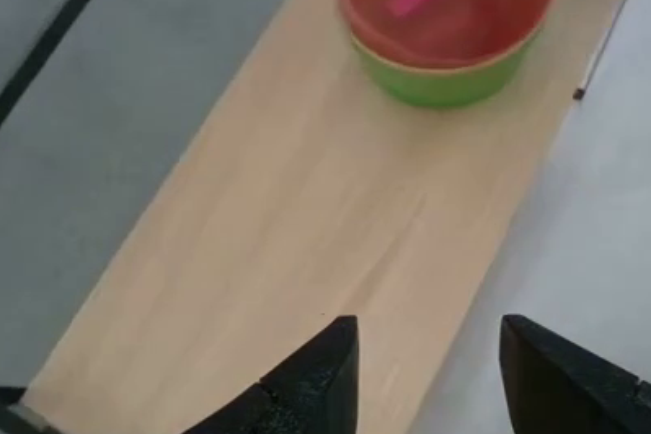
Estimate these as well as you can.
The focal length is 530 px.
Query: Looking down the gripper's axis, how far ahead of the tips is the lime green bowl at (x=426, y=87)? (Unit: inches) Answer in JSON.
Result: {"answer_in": 7.9}
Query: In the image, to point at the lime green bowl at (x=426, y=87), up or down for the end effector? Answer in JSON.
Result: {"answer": "up"}
